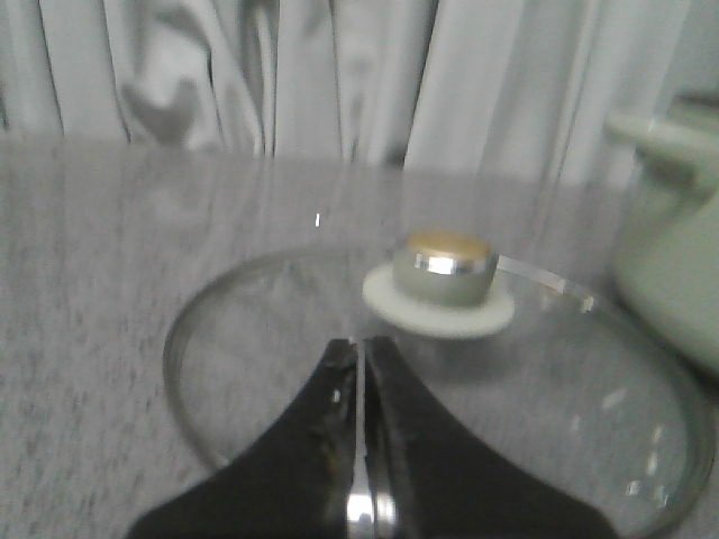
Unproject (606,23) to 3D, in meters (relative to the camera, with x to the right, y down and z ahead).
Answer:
(0.259, -0.236, 0.590)

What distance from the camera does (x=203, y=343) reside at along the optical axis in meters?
0.27

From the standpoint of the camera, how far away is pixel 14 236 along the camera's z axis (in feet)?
1.17

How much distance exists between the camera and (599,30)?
596 mm

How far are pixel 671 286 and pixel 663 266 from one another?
11 millimetres

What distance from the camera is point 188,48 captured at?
1.963ft

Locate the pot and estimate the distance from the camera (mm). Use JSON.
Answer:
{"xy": [674, 248], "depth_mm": 261}

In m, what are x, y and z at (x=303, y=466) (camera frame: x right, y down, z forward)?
(-0.007, 0.026, 0.066)

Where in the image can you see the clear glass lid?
(282,372)

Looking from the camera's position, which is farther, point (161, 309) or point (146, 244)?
point (146, 244)

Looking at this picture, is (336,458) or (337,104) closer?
(336,458)

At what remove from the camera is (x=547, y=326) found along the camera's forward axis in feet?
1.06

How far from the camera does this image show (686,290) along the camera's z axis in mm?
254

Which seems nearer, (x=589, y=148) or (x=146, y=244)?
(x=146, y=244)

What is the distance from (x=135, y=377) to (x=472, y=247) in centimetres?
16.0

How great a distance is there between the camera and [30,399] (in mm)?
222

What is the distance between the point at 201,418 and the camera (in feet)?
0.73

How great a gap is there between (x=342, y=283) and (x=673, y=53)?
466 millimetres

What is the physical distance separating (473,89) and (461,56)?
1.45 inches
